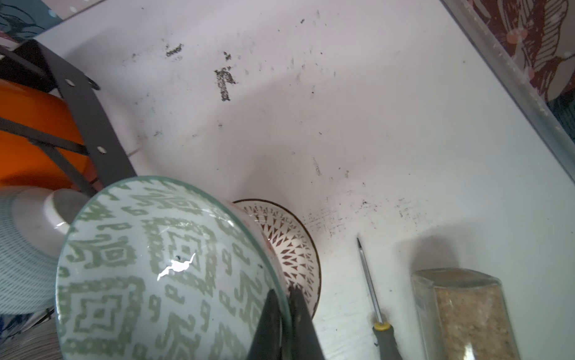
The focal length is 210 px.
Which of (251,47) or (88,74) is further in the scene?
(88,74)

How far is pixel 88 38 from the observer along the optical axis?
1.032ft

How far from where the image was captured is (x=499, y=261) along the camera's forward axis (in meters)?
0.201

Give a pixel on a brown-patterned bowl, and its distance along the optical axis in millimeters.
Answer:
(295,251), 171 millimeters

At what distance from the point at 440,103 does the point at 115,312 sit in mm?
329

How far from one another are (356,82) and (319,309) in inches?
9.44

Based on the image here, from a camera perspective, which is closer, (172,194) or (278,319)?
(278,319)

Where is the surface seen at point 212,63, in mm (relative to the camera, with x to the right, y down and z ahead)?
(-102, -147, 280)

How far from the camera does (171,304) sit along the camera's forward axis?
131 millimetres

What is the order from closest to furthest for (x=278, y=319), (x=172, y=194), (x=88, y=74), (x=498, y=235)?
(x=278, y=319), (x=172, y=194), (x=498, y=235), (x=88, y=74)

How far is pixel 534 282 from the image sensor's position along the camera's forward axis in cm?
19.4

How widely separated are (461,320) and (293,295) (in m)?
0.150

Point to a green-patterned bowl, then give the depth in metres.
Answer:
(155, 273), 0.130 metres

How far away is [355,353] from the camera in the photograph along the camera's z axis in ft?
0.655

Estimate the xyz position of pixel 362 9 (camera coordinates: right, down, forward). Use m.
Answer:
(0.096, -0.205, 0.270)

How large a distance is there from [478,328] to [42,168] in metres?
0.402

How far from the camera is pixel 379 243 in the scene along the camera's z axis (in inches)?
8.48

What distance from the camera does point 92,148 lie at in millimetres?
201

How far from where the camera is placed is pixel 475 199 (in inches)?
8.40
